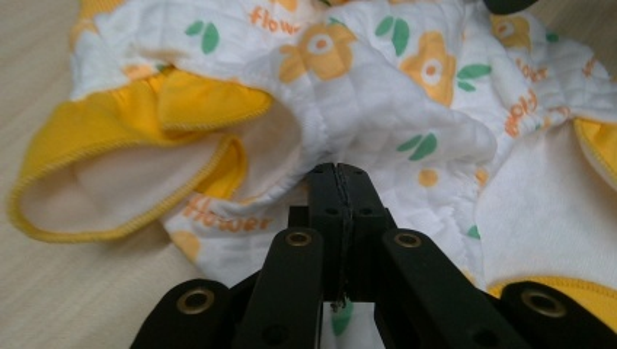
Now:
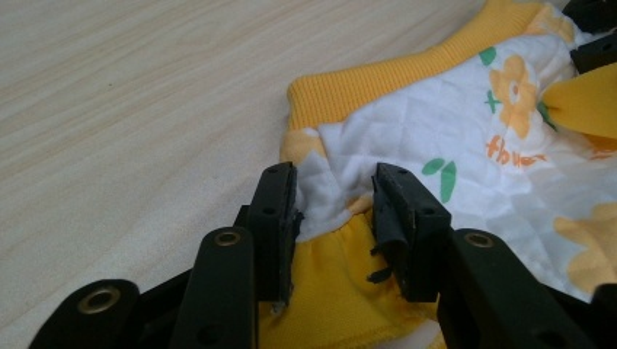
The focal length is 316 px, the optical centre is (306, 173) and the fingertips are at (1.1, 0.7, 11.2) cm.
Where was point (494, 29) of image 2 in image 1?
out of view
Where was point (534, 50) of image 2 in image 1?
out of view
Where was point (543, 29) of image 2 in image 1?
out of view
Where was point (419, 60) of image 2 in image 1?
out of view
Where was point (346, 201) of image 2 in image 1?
[122, 68]
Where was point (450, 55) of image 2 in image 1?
out of view
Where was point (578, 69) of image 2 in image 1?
out of view
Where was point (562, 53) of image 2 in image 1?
out of view
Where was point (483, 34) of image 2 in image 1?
out of view
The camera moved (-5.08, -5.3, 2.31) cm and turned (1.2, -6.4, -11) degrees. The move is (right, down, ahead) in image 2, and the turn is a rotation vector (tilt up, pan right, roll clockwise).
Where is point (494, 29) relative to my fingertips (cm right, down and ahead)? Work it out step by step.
Match in image 1: out of view, so can't triangulate
Depth ≈ 11.7 cm
Right of the camera = (x - centre x) × depth / focal length = (494 - 306) × 11.7 / 316 = 7.0 cm
Down from the camera = (y - centre y) × depth / focal length = (29 - 173) × 11.7 / 316 = -5.3 cm
From the fingertips = (right, down, depth) - fingertips = (7.0, -5.3, 11.7) - (1.1, 0.7, 11.2) = (5.9, -6.0, 0.5) cm
Would closing now pinch that exact spot? no
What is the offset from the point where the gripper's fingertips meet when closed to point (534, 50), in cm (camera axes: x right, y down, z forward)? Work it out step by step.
Match in image 1: out of view, so can't triangulate
Depth ≈ 10.8 cm
Right of the camera = (x - centre x) × depth / focal length = (534 - 306) × 10.8 / 316 = 7.8 cm
Down from the camera = (y - centre y) × depth / focal length = (50 - 173) × 10.8 / 316 = -4.2 cm
From the fingertips = (right, down, depth) - fingertips = (7.8, -4.2, 10.8) - (1.1, 0.7, 11.2) = (6.7, -4.9, -0.4) cm
Would closing now pinch that exact spot? no
